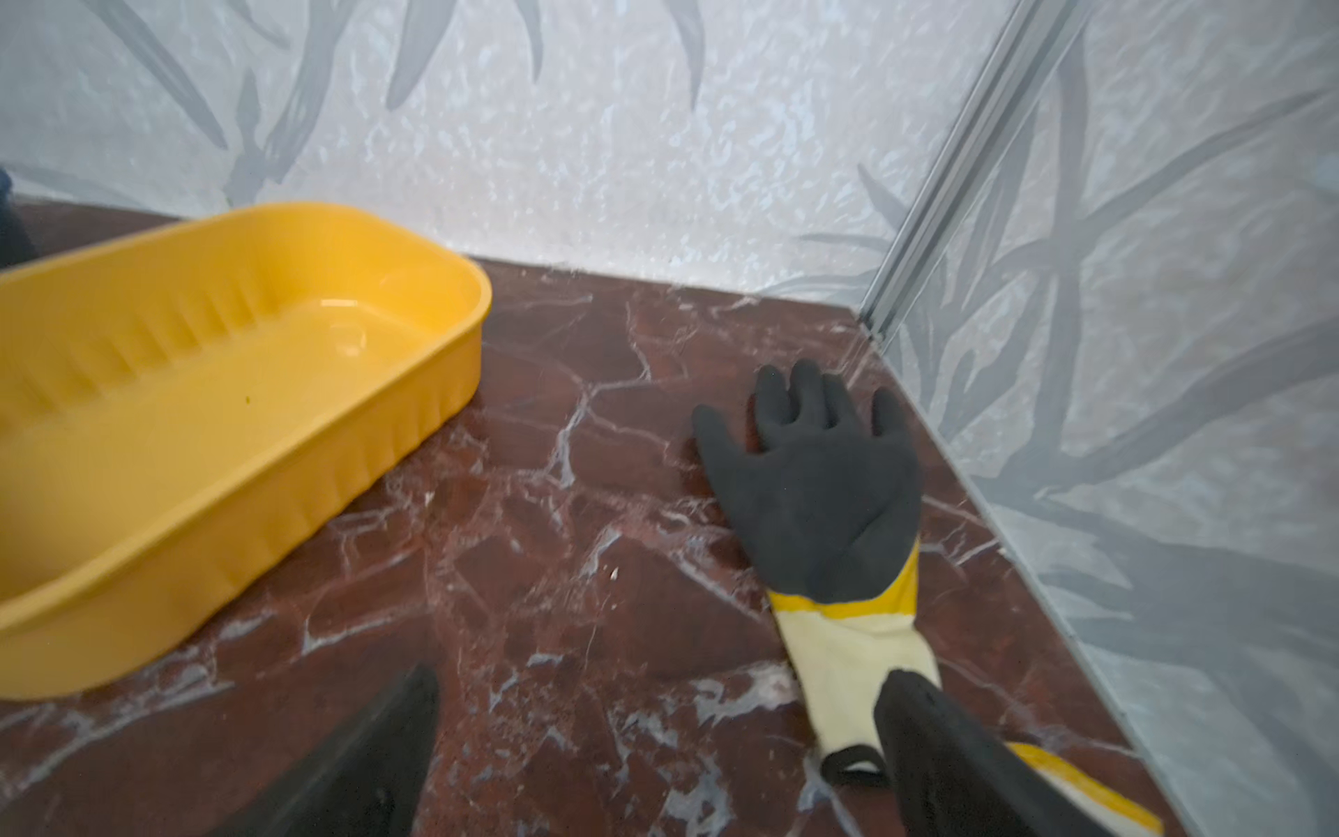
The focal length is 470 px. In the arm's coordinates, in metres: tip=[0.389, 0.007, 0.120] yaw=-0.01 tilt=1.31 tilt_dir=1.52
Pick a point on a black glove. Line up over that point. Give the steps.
Black glove: at (811, 492)
Going straight down, the gripper lands at: (609, 818)
Error right in the picture ≈ 0.099 m
Error up in the picture ≈ 0.133 m
Picture right, in the arm's axes = (cos(yaw), sin(yaw)) = (cos(-0.01), sin(-0.01)) = (1.000, -0.010)
Picture up, in the arm's axes = (-sin(yaw), cos(yaw)) = (0.010, 1.000)
Move = error right × picture right + error up × picture up = 0.099 × (1.000, -0.010) + 0.133 × (0.010, 1.000) = (0.100, 0.132) m
New position = tip + move = (0.389, 0.007) + (0.100, 0.132) = (0.489, 0.139) m
Length of the move = √(0.100² + 0.132²) = 0.166 m
Already lined up (within 0.02 m)? 0.166 ≥ 0.02, so no
